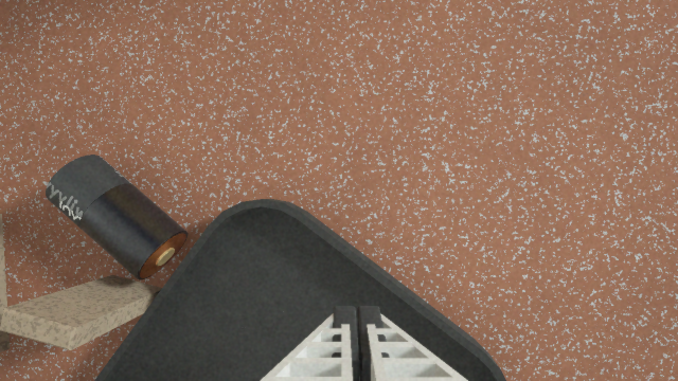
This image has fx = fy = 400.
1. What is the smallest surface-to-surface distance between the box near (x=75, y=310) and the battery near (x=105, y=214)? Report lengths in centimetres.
0.6 centimeters
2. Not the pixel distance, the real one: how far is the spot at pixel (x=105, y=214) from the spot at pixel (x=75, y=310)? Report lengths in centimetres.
3.6 centimeters
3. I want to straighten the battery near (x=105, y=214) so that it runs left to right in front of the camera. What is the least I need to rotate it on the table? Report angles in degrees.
40°
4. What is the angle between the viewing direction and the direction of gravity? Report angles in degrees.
5°
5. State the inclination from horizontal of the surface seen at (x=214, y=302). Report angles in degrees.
0°
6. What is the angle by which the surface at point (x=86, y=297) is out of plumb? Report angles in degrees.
0°
